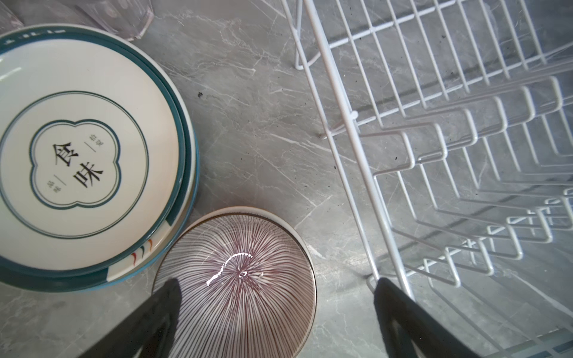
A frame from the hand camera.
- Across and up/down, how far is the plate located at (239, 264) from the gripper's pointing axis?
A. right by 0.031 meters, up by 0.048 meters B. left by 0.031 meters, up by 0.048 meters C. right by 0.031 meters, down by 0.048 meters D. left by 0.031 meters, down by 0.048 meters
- D.
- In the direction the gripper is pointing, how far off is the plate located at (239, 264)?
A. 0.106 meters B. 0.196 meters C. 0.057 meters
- C.
